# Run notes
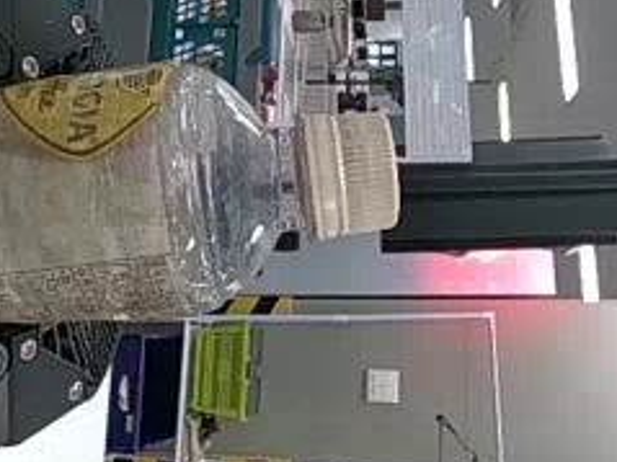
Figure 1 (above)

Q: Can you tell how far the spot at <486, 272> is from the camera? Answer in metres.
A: 2.33 m.
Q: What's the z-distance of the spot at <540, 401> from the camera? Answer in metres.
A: 2.15 m.
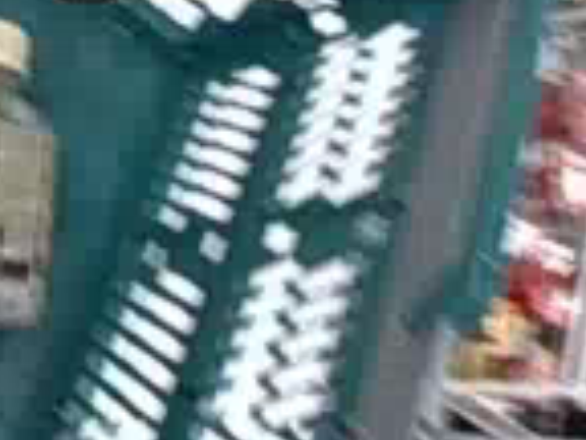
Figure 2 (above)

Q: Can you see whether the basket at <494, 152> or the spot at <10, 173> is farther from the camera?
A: The spot at <10, 173>.
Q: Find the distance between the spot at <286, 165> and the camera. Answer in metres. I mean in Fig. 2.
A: 0.42 m.
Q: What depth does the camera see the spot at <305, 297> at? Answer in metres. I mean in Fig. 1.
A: 2.39 m.
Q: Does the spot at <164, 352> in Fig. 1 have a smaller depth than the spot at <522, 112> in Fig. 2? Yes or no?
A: No.
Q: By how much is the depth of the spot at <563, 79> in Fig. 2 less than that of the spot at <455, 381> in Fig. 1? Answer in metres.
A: 0.63 m.
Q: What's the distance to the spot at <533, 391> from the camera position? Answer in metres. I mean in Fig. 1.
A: 2.17 m.
